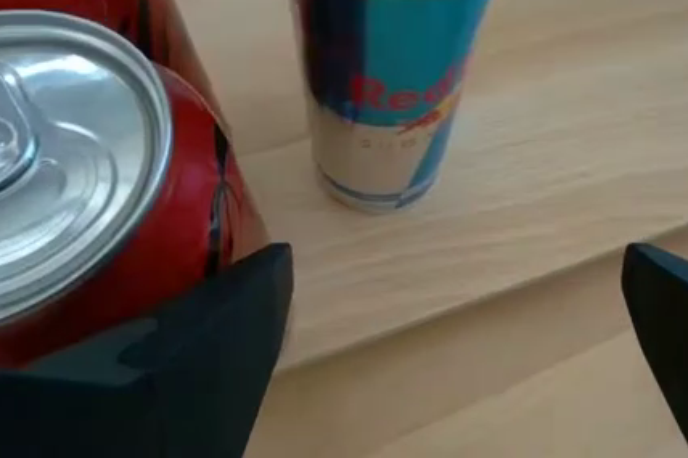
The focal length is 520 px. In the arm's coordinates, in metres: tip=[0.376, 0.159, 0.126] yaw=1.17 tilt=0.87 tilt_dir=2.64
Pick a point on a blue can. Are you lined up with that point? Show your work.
Blue can: at (397, 40)
Going straight down, the gripper lands at: (393, 371)
Error right in the image ≈ -0.013 m
Error up in the image ≈ 0.051 m
Image right, in the arm's axes = (cos(yaw), sin(yaw)) = (cos(1.17), sin(1.17)) = (0.390, 0.921)
Image up, in the arm's axes = (-sin(yaw), cos(yaw)) = (-0.921, 0.390)
Move = error right × image right + error up × image up = -0.013 × (0.390, 0.921) + 0.051 × (-0.921, 0.390) = (-0.052, 0.008) m
Target = tip + move = (0.376, 0.159) + (-0.052, 0.008) = (0.324, 0.167) m
Length of the move = √((-0.052)² + 0.008²) = 0.053 m
Lined up (within 0.02 m)? 0.053 ≥ 0.02, so no
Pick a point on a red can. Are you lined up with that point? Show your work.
Red can: at (23, 185)
Going straight down, the gripper lands at: (393, 371)
Error right in the image ≈ -0.069 m
Error up in the image ≈ -0.003 m
Image right, in the arm's axes = (cos(yaw), sin(yaw)) = (cos(1.17), sin(1.17)) = (0.390, 0.921)
Image up, in the arm's axes = (-sin(yaw), cos(yaw)) = (-0.921, 0.390)
Move = error right × image right + error up × image up = -0.069 × (0.390, 0.921) + (-0.003) × (-0.921, 0.390) = (-0.024, -0.065) m
Target = tip + move = (0.376, 0.159) + (-0.024, -0.065) = (0.352, 0.094) m
Length of the move = √((-0.024)² + (-0.065)²) = 0.069 m
Lined up (within 0.02 m)? 0.069 ≥ 0.02, so no
